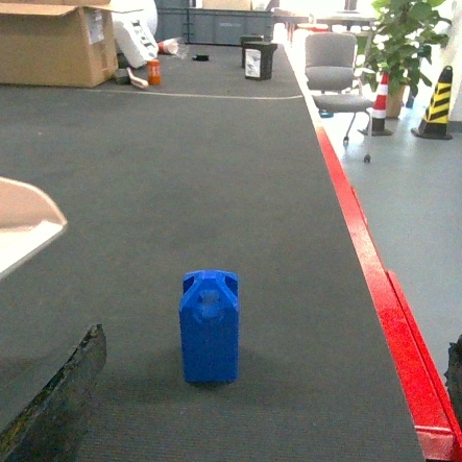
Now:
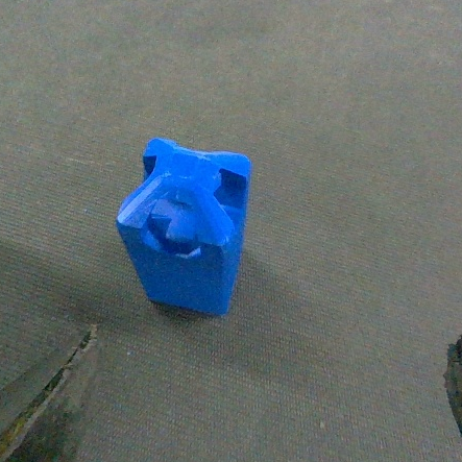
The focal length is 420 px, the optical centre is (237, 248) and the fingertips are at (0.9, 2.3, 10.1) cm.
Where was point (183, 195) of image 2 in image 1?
[212, 287]
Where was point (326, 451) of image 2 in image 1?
[321, 437]
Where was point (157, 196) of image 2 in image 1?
[200, 289]
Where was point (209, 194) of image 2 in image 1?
[224, 285]
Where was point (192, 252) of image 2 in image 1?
[219, 319]
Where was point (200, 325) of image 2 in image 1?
[223, 389]
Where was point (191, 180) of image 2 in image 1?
[215, 278]
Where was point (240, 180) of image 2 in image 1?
[235, 283]
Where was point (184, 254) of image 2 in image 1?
[215, 322]
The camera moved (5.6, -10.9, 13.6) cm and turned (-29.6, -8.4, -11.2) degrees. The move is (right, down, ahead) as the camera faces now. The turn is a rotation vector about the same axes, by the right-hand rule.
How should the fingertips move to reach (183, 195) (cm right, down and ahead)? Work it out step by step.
Same point in image 1: (212, 287)
Lens distortion: small
With the camera's turn undone = (212, 287) rotated by (29.6, 8.4, 11.2) degrees = (291, 60)
Parallax in y = 60 − 195 = -135 px
Pixels from centre = 60 − 248 = -188 px
Depth = (focal length × move down − pixels from centre × move ahead) / parallax = (420 × (-10.9) − (-188) × 13.6) / (-135) = (-4578 − (-2556.8)) / (-135) = -2021.2 / (-135) = 15.0 cm
Right of the camera = (x − centre x) × depth / focal length = (183 − 237) × 15.0 / 420 = -1.9 cm
Down from the camera = (y − centre y) × depth / focal length = (195 − 248) × 15.0 / 420 = -1.9 cm
From the fingertips = (right, down, depth) − fingertips = (-1.9, -1.9, 15.0) − (0.9, 2.3, 10.1) = (-2.8, -4.2, 4.9) cm
Between the fingers? no
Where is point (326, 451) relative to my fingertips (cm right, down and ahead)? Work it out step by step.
Same point in image 1: (321, 437)
Lens distortion: small
With the camera's turn undone = (321, 437) rotated by (29.6, 8.4, 11.2) degrees = (361, 229)
Parallax in y = 229 − 451 = -222 px
Pixels from centre = 229 − 248 = -19 px
Depth = (focal length × move down − pixels from centre × move ahead) / parallax = (420 × (-10.9) − (-19) × 13.6) / (-222) = (-4578 − (-258.4)) / (-222) = -4319.6 / (-222) = 19.5 cm
Right of the camera = (x − centre x) × depth / focal length = (326 − 237) × 19.5 / 420 = 4.1 cm
Down from the camera = (y − centre y) × depth / focal length = (451 − 248) × 19.5 / 420 = 9.4 cm
From the fingertips = (right, down, depth) − fingertips = (4.1, 9.4, 19.5) − (0.9, 2.3, 10.1) = (3.2, 7.1, 9.4) cm
Between the fingers? no
